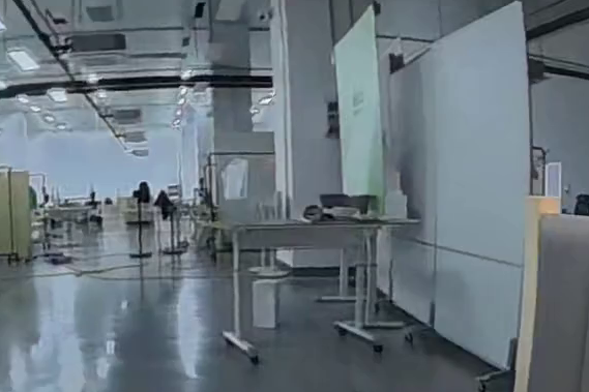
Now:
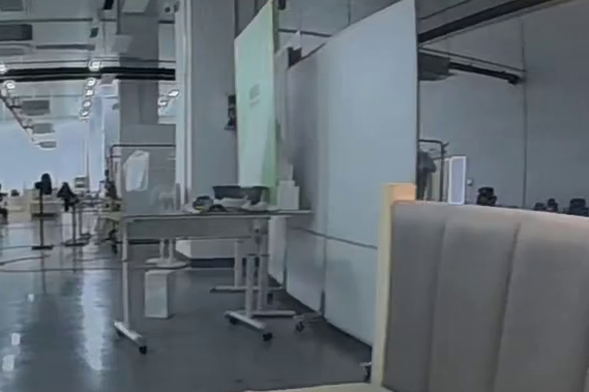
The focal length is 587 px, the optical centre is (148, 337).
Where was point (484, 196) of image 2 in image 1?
[583, 203]
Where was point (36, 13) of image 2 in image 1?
[128, 23]
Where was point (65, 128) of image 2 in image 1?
[157, 137]
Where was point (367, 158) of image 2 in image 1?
[478, 167]
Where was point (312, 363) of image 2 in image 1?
[425, 376]
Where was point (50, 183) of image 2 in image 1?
[147, 191]
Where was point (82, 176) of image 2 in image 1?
[175, 184]
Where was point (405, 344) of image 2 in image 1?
[554, 362]
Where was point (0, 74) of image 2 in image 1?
[93, 84]
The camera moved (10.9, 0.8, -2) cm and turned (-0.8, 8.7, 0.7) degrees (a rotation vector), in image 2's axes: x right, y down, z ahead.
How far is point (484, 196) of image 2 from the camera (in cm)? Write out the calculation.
Match in image 1: (583, 203)
Lens distortion: too large to triangulate
Depth by eye ≈ 780.1 cm
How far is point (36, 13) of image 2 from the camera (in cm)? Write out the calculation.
Match in image 1: (128, 23)
Lens distortion: too large to triangulate
Depth by eye ≈ 712.7 cm
